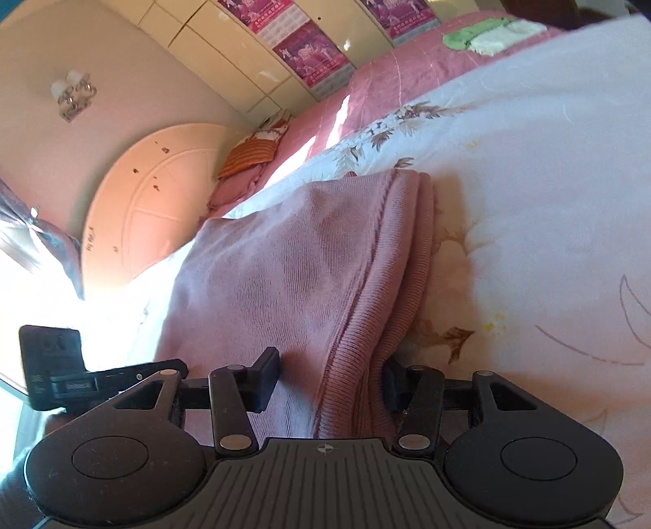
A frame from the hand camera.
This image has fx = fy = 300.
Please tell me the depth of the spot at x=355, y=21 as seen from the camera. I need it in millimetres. Around 1477 millimetres
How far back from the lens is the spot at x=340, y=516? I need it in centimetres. Around 4 centimetres
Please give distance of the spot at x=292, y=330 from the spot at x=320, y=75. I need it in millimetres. Around 2297 millimetres
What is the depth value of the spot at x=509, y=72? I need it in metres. Around 0.17 metres
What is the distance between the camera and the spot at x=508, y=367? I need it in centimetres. Around 10 centimetres
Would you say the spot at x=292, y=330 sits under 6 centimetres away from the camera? No
